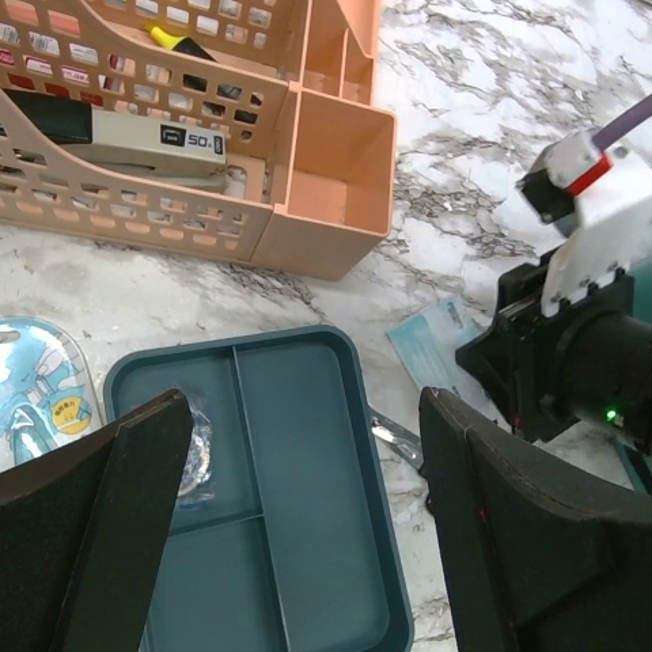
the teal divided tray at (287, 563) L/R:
Left.
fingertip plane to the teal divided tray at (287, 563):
0.022 m.
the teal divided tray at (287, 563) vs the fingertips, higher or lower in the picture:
Lower.
